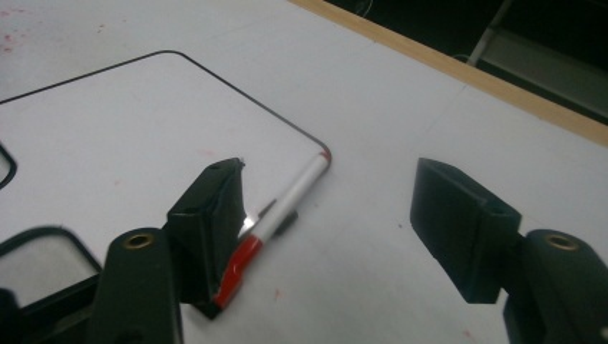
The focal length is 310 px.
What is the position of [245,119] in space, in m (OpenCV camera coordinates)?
(-0.045, -0.041, 0.246)

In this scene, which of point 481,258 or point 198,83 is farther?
point 198,83

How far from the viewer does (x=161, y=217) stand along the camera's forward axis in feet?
0.584

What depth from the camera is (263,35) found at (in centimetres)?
35.4

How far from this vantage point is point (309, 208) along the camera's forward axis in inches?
7.92

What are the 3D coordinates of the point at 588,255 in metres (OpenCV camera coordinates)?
(0.057, 0.017, 0.062)

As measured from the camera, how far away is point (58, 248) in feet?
0.526

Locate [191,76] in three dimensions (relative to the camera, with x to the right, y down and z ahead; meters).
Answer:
(-0.099, -0.084, 0.275)

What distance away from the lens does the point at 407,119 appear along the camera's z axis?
0.929 feet

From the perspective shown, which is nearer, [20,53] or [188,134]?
[188,134]

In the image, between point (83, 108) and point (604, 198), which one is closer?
point (83, 108)

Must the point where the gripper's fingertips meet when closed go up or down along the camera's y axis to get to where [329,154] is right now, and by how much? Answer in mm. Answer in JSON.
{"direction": "up", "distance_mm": 20}

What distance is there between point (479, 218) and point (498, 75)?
1682 millimetres

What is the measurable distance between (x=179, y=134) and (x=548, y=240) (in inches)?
8.52

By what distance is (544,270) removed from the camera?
0.059 meters

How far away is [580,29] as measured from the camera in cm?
118.9

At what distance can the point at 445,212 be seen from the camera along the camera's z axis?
0.087 metres

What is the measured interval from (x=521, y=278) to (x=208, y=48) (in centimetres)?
32.6

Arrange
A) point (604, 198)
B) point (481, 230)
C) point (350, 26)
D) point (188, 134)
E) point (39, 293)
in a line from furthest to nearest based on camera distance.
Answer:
point (350, 26) → point (604, 198) → point (188, 134) → point (39, 293) → point (481, 230)

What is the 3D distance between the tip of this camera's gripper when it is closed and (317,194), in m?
0.098

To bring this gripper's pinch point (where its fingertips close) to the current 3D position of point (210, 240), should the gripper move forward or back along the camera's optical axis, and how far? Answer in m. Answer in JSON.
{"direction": "back", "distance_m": 0.039}

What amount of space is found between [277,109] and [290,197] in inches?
3.79

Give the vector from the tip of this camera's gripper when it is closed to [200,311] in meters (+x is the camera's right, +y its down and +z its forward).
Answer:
(-0.059, 0.061, 0.038)

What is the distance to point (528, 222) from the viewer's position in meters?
0.220

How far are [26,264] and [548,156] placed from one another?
38.1cm

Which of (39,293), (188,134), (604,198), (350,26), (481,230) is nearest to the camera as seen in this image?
(481,230)

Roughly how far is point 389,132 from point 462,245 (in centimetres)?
19.7
